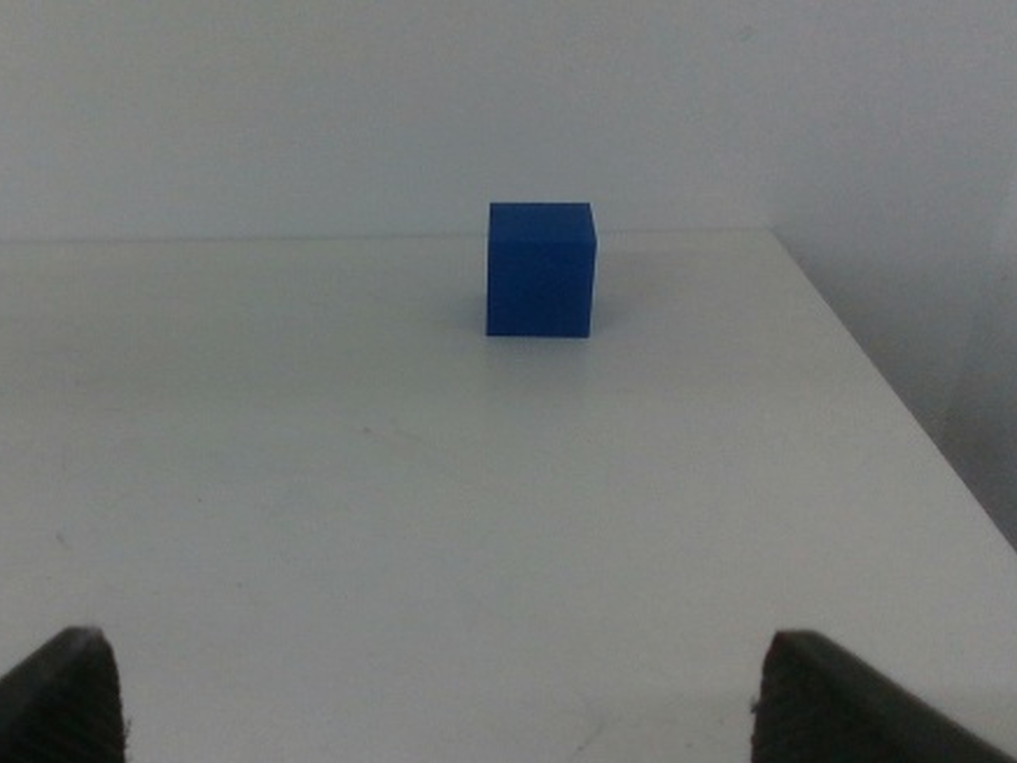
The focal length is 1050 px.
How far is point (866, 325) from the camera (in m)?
0.665
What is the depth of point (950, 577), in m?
0.354
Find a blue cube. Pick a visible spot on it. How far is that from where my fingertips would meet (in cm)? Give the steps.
Where the fingertips would meet: pixel (434, 707), depth ≈ 11.9 cm
Blue cube: pixel (542, 269), depth ≈ 49.7 cm
Ahead = object depth − fingertip depth = 49.7 − 11.9 = 37.8 cm
Right of the fingertips ≈ 7.4 cm
Down from the fingertips ≈ -10.4 cm
Total distance = √(ahead² + right² + down²) = √(37.8² + 7.4² + (-10.4)²) = 39.9 cm
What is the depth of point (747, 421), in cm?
44.4
